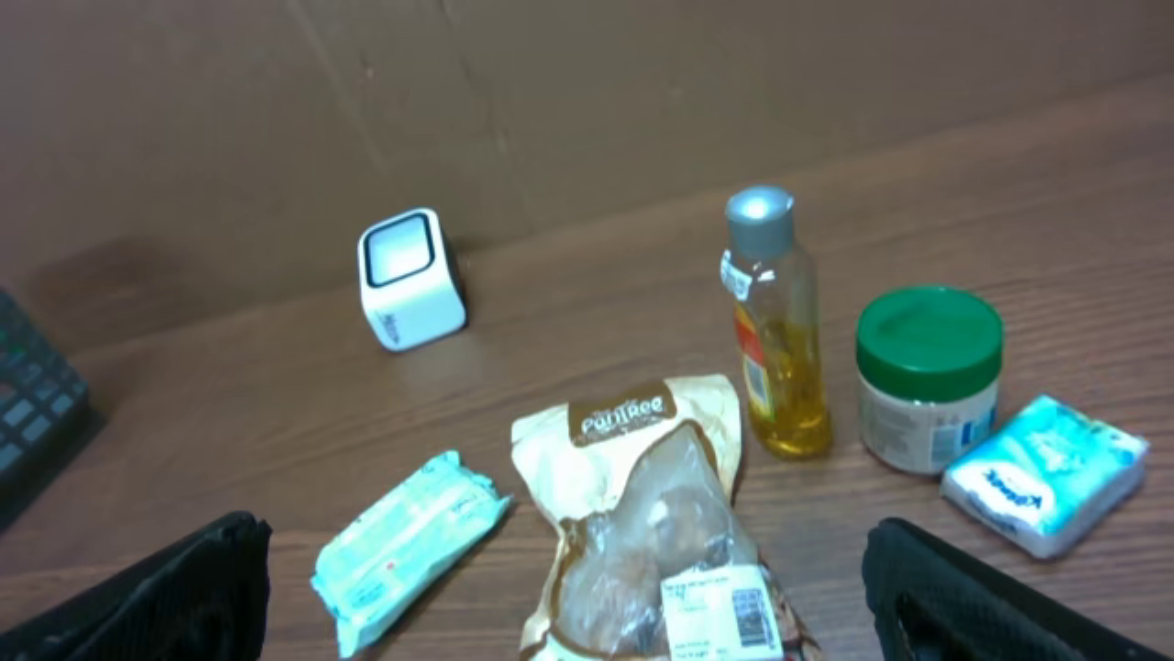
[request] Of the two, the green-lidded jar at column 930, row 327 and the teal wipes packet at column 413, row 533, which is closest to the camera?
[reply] green-lidded jar
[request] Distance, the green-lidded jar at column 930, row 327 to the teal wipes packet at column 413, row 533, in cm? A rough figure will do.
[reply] 32
